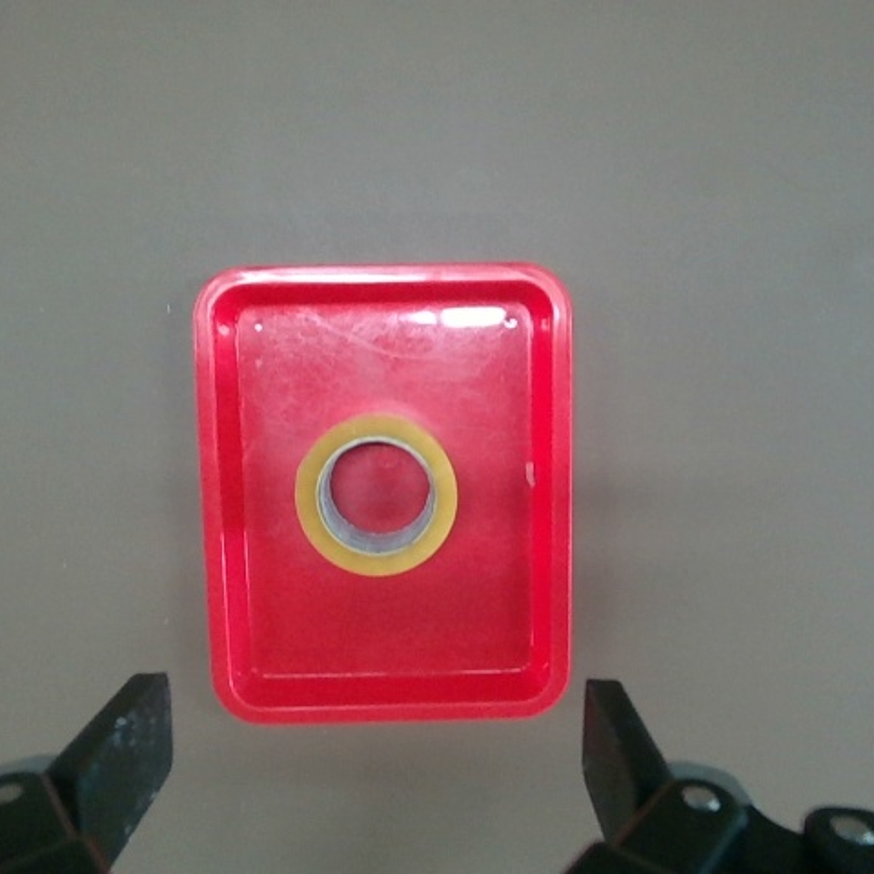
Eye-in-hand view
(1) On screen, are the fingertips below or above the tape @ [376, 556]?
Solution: below
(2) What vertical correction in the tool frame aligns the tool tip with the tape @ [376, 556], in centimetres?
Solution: 5.9 down
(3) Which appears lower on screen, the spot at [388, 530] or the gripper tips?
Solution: the gripper tips
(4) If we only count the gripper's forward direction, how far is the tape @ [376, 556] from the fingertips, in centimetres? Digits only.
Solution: 32.2
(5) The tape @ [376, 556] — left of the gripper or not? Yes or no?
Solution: yes
